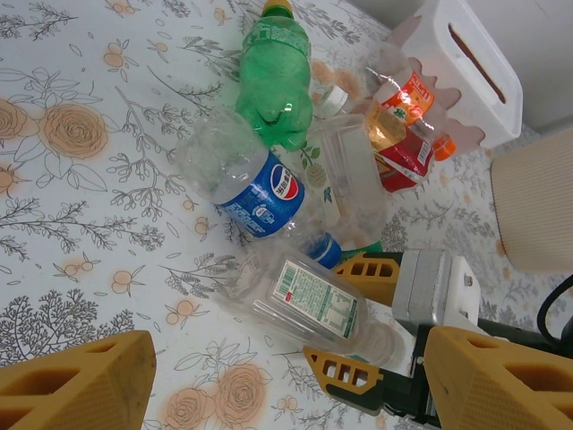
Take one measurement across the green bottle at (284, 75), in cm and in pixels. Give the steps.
Physical span ≈ 5.7 cm
Opposite edges: (240, 75), (310, 75)
Span in pixels = 310 - 240 = 70 px
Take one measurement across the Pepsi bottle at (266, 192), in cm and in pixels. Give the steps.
Physical span ≈ 5.2 cm
Opposite edges: (236, 219), (290, 172)
Span in pixels = sqrt((290 - 236)^2 + (219 - 172)^2) = 72 px
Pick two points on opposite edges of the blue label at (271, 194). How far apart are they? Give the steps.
Physical span ≈ 5.1 cm
Opposite edges: (243, 225), (291, 173)
Span in pixels = sqrt((291 - 243)^2 + (225 - 173)^2) = 71 px
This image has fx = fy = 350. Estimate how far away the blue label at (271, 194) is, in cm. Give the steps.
Distance = focal length * physical span / span in pixels = 350 * 5.1 / 71 = 25.1 cm
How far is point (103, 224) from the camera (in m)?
0.23
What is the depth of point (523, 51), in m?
0.60
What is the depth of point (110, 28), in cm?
26.6
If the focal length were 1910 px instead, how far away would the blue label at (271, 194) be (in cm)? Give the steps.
Distance = focal length * physical span / span in pixels = 1910 * 5.1 / 71 = 137.2 cm
